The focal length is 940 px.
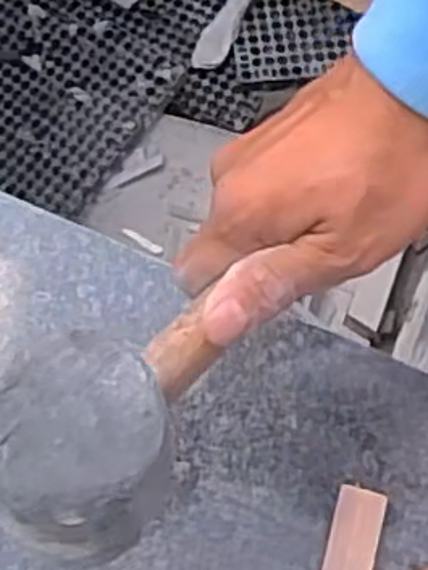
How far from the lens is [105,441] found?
0.936 ft

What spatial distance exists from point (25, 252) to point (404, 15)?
24.4cm

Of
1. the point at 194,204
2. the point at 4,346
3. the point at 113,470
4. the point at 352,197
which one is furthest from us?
the point at 194,204

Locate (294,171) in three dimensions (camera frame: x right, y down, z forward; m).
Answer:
(0.028, -0.039, 0.323)

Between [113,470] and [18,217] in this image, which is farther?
[18,217]

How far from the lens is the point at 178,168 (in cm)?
158.3

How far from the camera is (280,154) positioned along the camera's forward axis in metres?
0.33

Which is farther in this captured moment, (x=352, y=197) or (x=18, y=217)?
(x=18, y=217)

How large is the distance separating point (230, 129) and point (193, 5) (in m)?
0.26

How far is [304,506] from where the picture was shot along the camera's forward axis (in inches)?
17.74

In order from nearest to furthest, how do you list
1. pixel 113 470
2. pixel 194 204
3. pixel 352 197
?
1. pixel 113 470
2. pixel 352 197
3. pixel 194 204

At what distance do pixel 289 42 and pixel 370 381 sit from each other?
1.27 m

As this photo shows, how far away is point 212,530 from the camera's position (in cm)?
45.1

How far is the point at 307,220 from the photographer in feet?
1.07

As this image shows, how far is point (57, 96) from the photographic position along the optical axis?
1.63 meters

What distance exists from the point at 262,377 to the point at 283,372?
10 millimetres

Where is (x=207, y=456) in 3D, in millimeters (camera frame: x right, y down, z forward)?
(-3, 80, 455)

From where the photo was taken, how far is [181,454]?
0.46 metres

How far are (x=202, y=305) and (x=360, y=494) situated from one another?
14.8cm

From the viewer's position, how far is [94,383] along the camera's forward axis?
291 millimetres

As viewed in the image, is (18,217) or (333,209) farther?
(18,217)

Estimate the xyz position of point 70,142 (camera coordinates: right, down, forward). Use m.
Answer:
(-0.247, -0.245, 1.603)

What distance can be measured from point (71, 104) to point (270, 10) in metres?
0.40
